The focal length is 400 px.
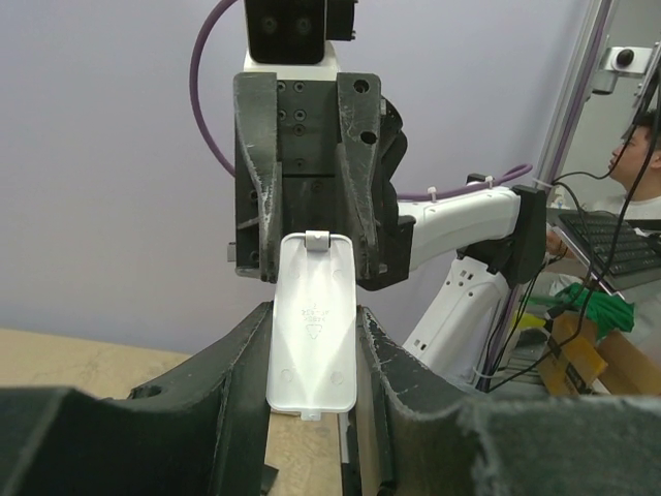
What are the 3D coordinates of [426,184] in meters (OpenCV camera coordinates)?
(0.156, -0.117, 0.709)

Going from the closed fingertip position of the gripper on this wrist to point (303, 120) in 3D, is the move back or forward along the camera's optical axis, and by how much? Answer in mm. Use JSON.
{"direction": "forward", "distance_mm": 63}

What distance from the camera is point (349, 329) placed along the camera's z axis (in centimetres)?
13.3

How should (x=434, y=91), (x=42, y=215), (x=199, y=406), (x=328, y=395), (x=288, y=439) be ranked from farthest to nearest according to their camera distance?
(x=42, y=215)
(x=434, y=91)
(x=288, y=439)
(x=328, y=395)
(x=199, y=406)

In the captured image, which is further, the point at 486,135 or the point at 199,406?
the point at 486,135

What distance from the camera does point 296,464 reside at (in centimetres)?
55.0

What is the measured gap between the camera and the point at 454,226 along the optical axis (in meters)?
0.407

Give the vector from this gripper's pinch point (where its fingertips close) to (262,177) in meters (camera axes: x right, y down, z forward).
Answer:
(-0.022, -0.054, 0.014)

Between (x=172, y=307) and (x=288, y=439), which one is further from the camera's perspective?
(x=172, y=307)

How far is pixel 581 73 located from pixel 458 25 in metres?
0.216

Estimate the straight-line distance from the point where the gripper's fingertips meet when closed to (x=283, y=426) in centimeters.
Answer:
53.2

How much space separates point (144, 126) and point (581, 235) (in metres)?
0.740

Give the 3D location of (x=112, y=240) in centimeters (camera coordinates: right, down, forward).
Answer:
(-40.7, -2.0, 72.3)

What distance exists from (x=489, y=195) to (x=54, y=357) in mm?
715

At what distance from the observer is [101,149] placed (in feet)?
2.229

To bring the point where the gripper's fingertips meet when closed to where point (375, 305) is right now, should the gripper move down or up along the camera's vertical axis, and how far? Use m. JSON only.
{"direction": "down", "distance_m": 0.081}

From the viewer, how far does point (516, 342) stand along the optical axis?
31.48 inches

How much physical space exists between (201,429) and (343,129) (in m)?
0.153

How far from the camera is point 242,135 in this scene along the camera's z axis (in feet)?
0.603

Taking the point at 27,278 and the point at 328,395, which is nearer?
the point at 328,395

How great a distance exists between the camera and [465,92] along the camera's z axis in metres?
0.663

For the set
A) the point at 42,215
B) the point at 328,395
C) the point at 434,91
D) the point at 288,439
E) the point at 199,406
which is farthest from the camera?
the point at 42,215

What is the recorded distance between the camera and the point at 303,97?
0.211 m

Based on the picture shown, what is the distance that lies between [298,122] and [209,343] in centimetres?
66.5

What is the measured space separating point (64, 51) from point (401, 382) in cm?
78.8

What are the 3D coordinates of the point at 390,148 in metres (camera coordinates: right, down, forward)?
(0.042, -0.081, 0.316)

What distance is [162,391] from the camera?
77 millimetres
